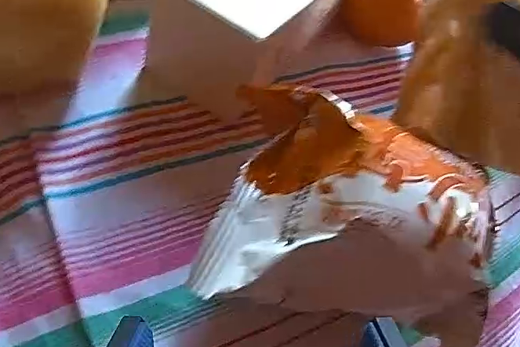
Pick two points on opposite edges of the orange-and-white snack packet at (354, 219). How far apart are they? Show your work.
Physical size ≈ 8.6 cm
Edges: (233, 186), (488, 257)
Size in the image = √((488 − 233)² + (257 − 186)²) = 265 px
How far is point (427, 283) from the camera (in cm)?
14.7
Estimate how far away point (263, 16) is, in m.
0.170
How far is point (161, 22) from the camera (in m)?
0.183
